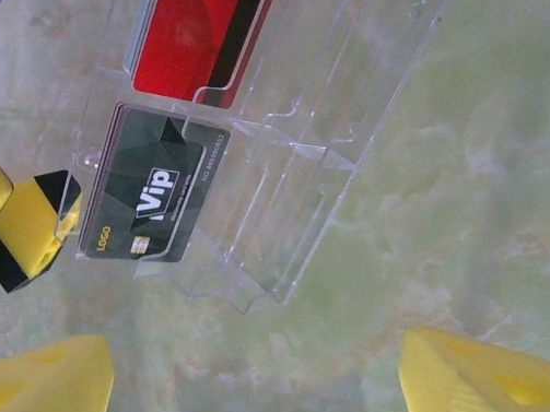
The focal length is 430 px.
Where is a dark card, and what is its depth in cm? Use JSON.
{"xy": [127, 230], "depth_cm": 22.0}
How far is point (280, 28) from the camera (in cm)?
25.1
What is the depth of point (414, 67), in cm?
20.3
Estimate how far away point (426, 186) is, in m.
0.20
